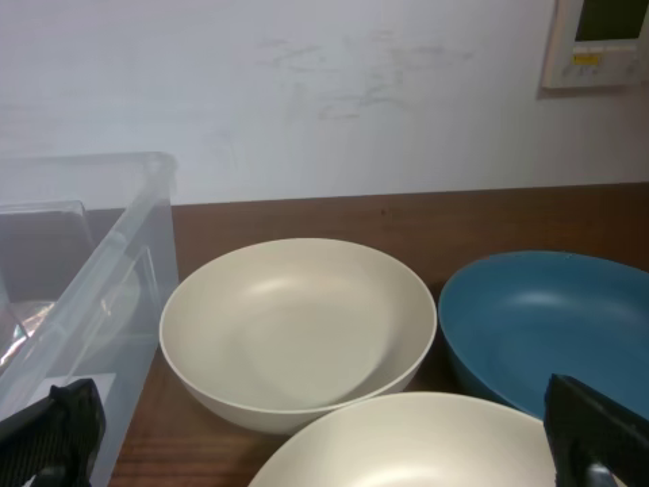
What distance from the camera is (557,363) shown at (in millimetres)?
342

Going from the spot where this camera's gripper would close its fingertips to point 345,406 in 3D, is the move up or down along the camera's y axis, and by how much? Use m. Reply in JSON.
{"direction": "down", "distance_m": 0.061}

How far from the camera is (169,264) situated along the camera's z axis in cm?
38.0

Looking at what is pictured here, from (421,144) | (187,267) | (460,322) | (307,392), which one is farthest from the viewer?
(421,144)

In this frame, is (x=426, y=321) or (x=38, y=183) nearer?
(x=426, y=321)

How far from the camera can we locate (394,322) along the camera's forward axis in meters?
0.362

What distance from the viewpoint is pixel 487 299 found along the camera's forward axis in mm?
382

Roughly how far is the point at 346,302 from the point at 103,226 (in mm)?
235

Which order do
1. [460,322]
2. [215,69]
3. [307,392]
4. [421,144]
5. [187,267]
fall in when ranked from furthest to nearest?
[421,144] > [215,69] > [187,267] > [460,322] > [307,392]

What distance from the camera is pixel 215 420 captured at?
0.302 m

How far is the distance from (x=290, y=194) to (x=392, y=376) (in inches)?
14.31

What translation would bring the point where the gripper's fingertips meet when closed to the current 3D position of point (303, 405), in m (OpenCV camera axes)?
(-0.012, 0.080, 0.215)

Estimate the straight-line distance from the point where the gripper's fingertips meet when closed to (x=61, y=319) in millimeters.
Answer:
153

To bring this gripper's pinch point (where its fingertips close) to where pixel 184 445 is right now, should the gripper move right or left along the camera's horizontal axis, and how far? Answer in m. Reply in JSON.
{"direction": "left", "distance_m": 0.089}

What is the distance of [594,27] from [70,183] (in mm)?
605

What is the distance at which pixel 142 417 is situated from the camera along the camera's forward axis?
0.996 ft

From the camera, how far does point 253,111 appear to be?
561mm

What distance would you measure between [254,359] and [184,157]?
34.1 cm

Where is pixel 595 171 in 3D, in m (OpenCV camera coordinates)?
(0.386, -0.103, 0.630)

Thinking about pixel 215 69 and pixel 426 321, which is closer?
pixel 426 321

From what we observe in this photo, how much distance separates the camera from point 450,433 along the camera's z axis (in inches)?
10.14

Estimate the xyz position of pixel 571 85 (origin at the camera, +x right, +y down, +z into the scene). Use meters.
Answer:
(0.315, -0.201, 0.564)

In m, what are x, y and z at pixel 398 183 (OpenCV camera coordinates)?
(0.103, -0.085, 0.622)

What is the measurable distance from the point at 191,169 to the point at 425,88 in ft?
1.071

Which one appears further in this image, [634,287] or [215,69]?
[215,69]

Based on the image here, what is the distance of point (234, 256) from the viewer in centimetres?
40.0

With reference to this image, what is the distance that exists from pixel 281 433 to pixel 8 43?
546 millimetres
